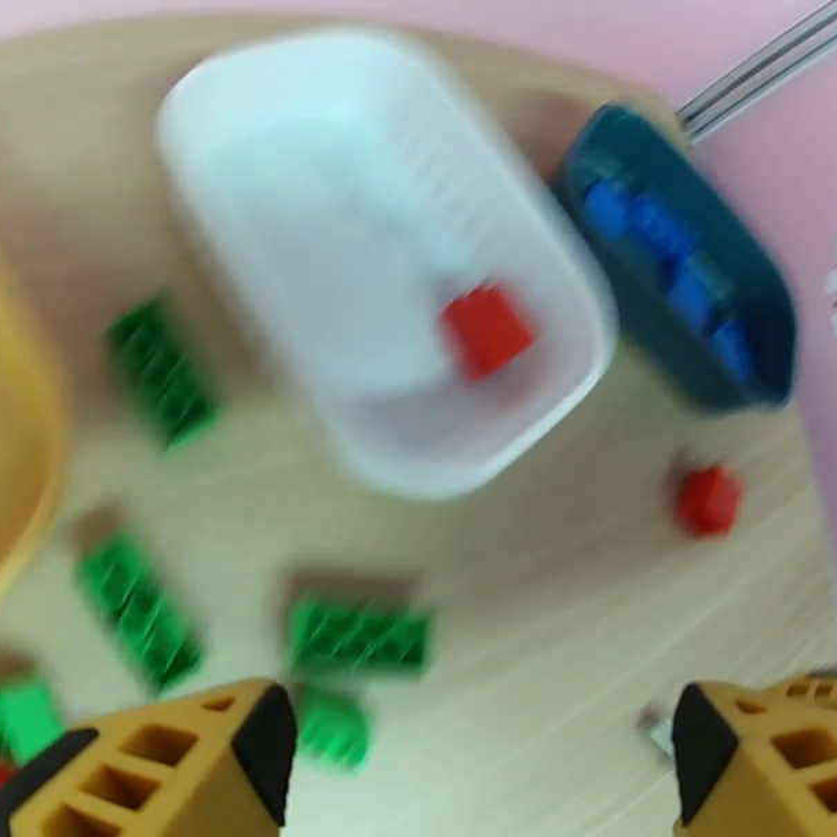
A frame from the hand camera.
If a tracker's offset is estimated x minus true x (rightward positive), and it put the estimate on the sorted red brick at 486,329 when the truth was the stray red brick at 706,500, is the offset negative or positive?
Negative.
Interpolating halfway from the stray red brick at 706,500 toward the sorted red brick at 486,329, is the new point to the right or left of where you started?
Left.
